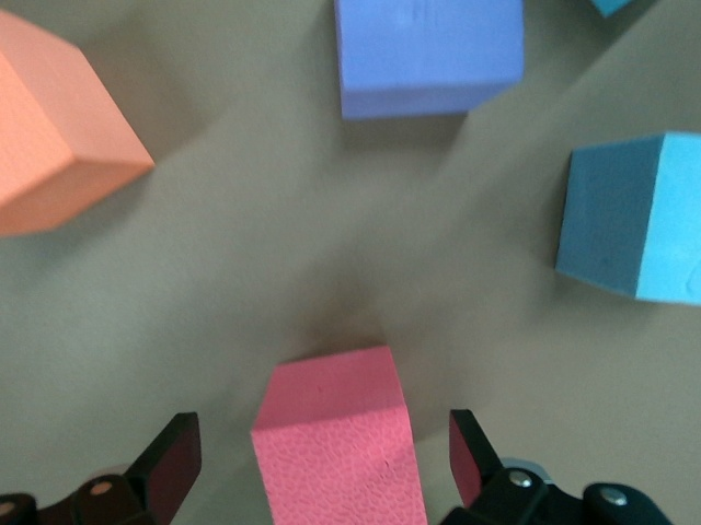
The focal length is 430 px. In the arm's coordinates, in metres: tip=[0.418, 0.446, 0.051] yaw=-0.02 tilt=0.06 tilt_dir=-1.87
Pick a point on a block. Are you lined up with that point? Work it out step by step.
Block: at (341, 448)
Spot straight below the gripper: (325, 418)
Gap right in the image: about 0.006 m
Gap up in the image: about -0.009 m
Image right, in the arm's axes = (cos(yaw), sin(yaw)) = (cos(-0.02), sin(-0.02)) = (1.000, -0.020)
Image up, in the arm's axes = (-sin(yaw), cos(yaw)) = (0.020, 1.000)
Move = gap right * image right + gap up * image up = 0.006 * (1.000, -0.020) + (-0.009) * (0.020, 1.000) = (0.006, -0.009) m
Goal = tip + move = (0.418, 0.446) + (0.006, -0.009) = (0.424, 0.437) m
Distance to move = sqrt(0.006^2 + (-0.009)^2) = 0.011 m
Lined up (within 0.02 m)? 0.011 < 0.02, so yes
